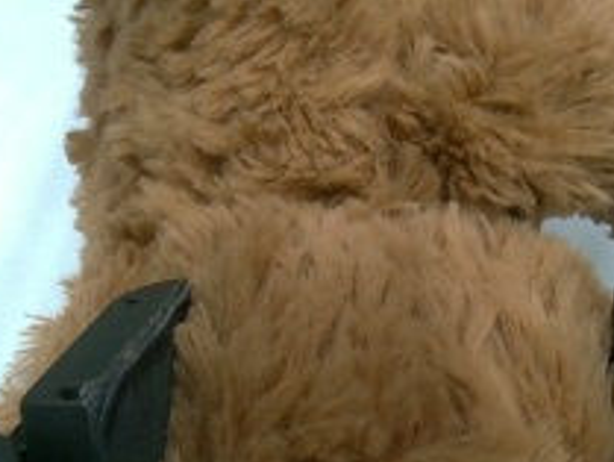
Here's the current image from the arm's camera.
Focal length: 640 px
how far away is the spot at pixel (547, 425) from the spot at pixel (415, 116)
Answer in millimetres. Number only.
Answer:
62
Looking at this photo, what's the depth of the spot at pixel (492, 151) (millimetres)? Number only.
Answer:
113
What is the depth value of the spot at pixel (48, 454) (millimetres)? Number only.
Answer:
67
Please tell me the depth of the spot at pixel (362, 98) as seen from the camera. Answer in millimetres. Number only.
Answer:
125
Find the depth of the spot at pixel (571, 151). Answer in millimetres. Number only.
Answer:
109
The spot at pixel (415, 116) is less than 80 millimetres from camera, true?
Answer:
no
